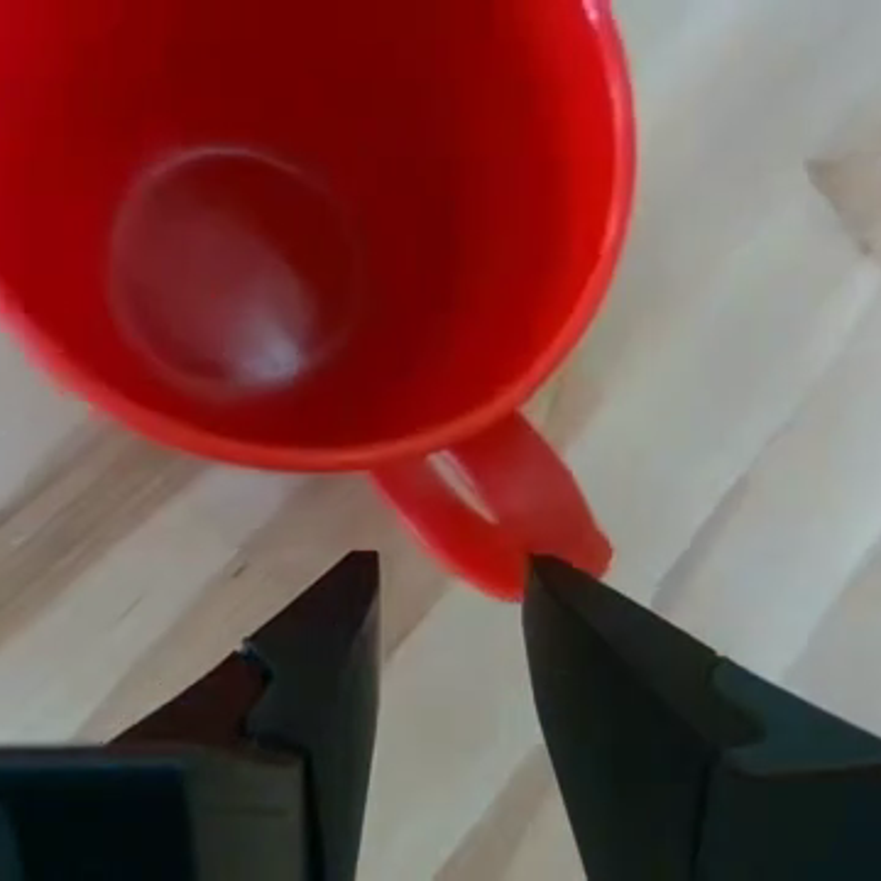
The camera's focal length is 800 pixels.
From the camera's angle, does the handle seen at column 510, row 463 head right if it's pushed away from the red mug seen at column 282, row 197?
Yes.
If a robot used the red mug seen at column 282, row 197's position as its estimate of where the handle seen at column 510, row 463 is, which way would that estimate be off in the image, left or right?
Left.
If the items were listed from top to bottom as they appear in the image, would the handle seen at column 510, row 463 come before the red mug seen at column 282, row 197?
No.
